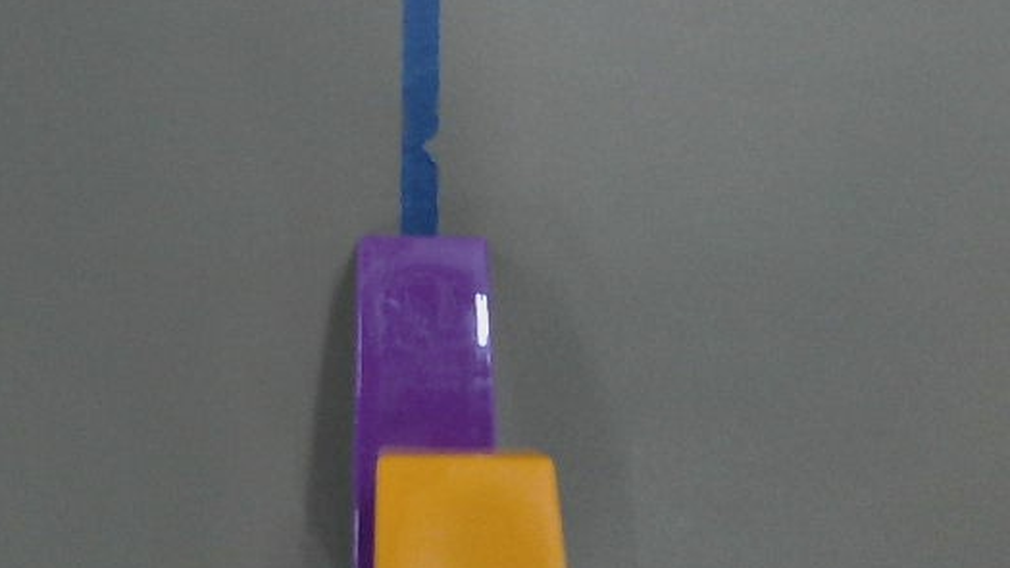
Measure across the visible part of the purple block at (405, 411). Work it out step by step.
Real span ≈ 3.1 cm
Edges: (355, 411), (495, 413)
Span in pixels = sqrt((495 - 355)^2 + (413 - 411)^2) = 140 px
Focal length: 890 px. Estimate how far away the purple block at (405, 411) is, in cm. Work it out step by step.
Depth = focal length * real span / span in pixels = 890 * 3.1 / 140 = 19.7 cm
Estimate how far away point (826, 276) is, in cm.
23.1
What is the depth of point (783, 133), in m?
0.234
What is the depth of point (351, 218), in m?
0.230
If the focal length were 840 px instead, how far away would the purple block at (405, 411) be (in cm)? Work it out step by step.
Depth = focal length * real span / span in pixels = 840 * 3.1 / 140 = 18.6 cm
